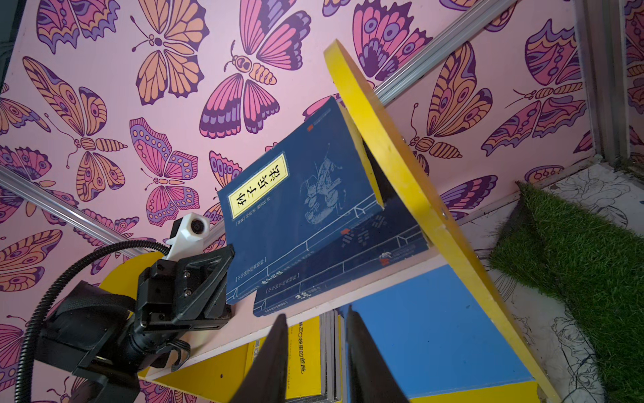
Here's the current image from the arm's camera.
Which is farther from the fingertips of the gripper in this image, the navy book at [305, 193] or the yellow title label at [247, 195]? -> The yellow title label.
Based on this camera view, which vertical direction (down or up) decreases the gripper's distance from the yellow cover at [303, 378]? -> Down.
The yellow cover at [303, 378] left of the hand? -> Yes.
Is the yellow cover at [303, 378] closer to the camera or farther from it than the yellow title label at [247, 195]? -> Farther.
